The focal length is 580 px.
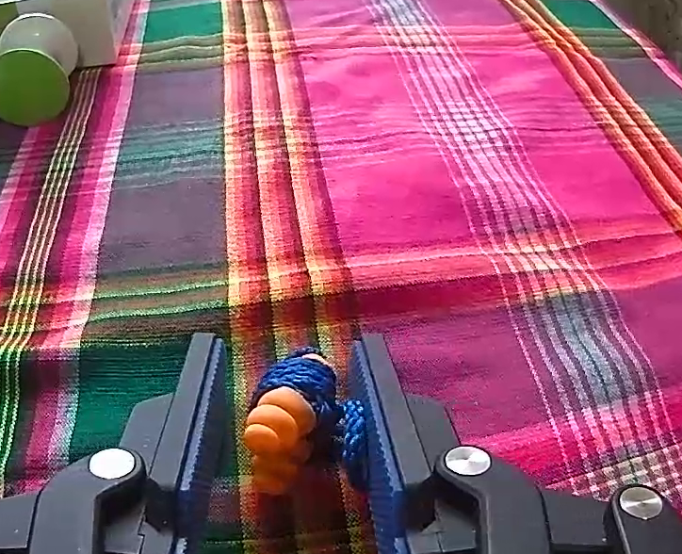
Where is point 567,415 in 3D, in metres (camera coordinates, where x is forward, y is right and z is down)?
(0.126, 0.053, 0.033)

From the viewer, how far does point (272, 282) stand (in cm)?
14.6

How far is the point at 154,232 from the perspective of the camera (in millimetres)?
158

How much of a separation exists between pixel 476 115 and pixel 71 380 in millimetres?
160

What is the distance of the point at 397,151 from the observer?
0.184m

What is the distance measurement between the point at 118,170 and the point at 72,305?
0.180 ft

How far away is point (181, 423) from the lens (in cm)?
8.9

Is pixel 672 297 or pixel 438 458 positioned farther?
pixel 672 297

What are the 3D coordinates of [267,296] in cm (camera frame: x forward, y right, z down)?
(14.3, -1.8, 0.5)

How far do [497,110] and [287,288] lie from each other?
0.112 meters

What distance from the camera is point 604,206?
17.3 centimetres

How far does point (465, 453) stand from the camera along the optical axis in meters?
0.083

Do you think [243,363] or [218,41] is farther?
[218,41]

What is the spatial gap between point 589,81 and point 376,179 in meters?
0.120

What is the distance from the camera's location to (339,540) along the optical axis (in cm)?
10.7

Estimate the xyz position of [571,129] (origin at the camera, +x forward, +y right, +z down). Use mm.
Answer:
(199, 87, -52)

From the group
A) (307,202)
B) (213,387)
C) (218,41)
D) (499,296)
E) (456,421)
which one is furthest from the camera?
(218,41)

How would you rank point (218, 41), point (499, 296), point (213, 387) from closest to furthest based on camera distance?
point (213, 387) → point (499, 296) → point (218, 41)

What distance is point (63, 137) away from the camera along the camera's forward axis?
0.185 m

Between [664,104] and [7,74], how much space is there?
0.264 meters

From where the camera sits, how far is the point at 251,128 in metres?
0.189

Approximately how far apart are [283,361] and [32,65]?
0.138m

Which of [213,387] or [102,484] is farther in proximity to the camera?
[213,387]
